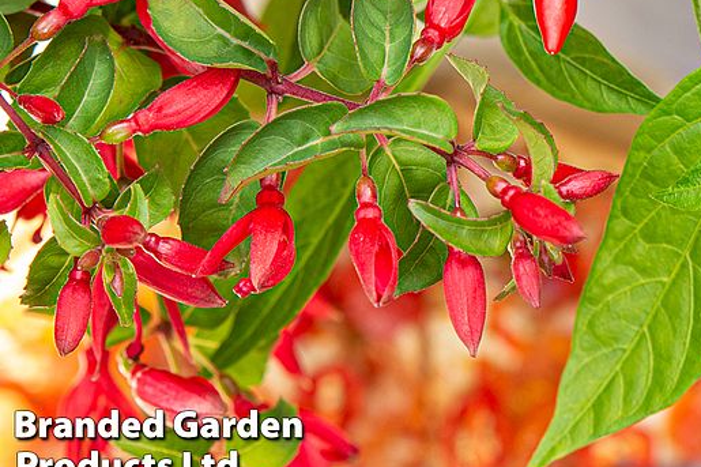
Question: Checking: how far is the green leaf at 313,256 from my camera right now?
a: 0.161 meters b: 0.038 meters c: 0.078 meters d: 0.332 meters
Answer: d

